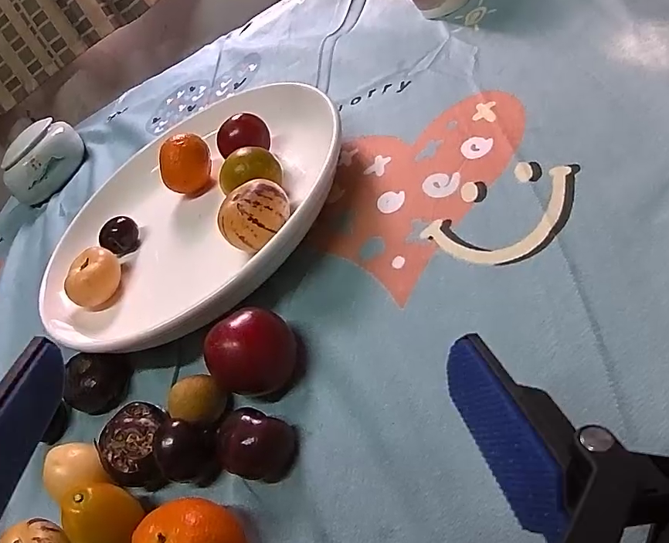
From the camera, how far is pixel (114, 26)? Around 890 mm.
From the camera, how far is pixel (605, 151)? Around 196 mm.
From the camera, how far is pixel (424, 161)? Around 264 mm.
